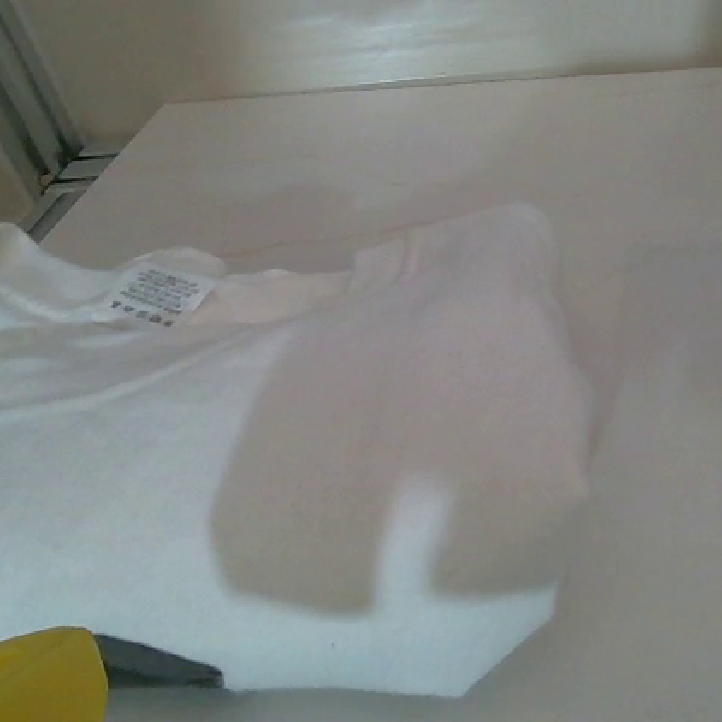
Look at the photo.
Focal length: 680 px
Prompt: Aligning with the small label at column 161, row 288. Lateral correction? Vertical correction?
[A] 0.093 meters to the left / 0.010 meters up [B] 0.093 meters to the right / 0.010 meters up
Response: [A] 0.093 meters to the left / 0.010 meters up

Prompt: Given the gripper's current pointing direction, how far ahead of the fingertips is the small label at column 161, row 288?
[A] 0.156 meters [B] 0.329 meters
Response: [A] 0.156 meters

